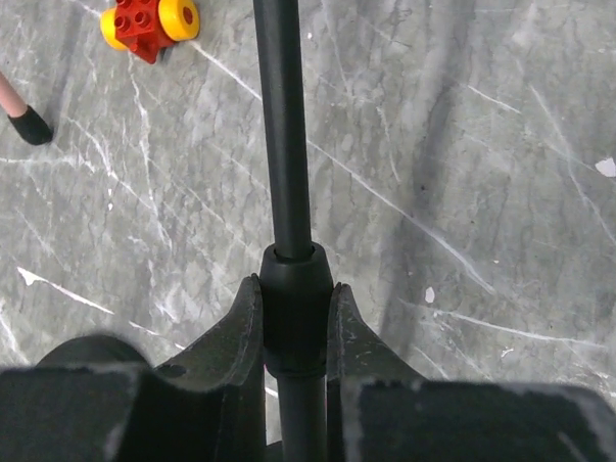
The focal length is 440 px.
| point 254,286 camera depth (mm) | 128 |
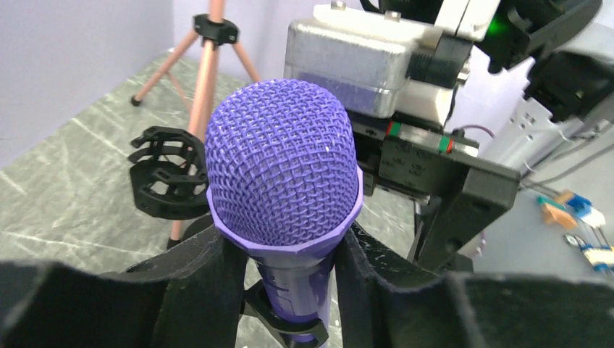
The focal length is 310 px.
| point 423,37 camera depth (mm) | 99 |
